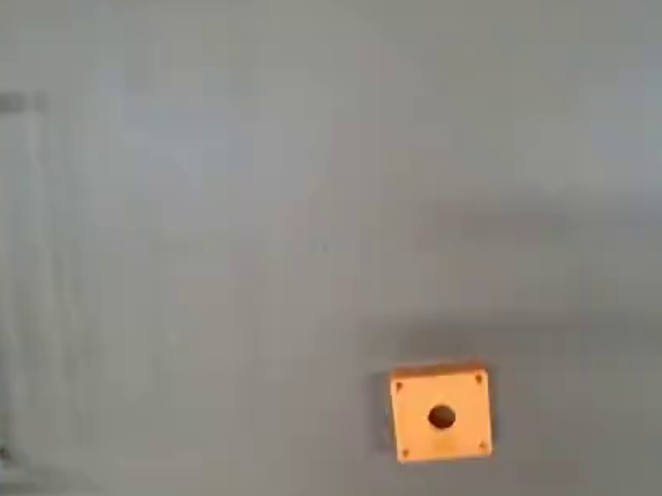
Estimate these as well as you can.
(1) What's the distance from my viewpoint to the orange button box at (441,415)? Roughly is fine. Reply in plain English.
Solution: The distance from the camera to the orange button box at (441,415) is 50cm.
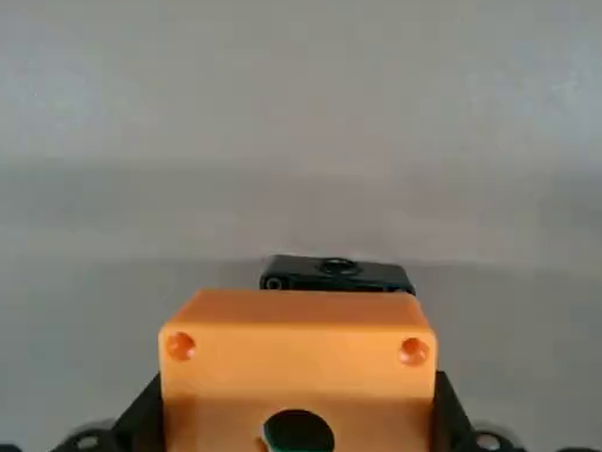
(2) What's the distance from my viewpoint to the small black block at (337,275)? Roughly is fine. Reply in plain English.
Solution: The distance from the camera to the small black block at (337,275) is 21cm.
